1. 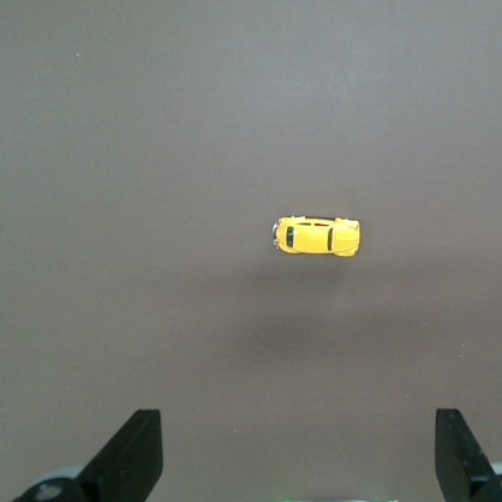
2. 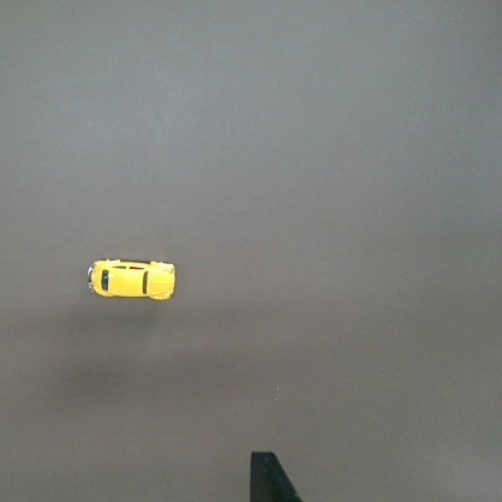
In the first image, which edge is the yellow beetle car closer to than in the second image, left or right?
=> right
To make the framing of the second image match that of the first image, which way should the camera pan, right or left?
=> left
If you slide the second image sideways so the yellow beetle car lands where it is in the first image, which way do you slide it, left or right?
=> right
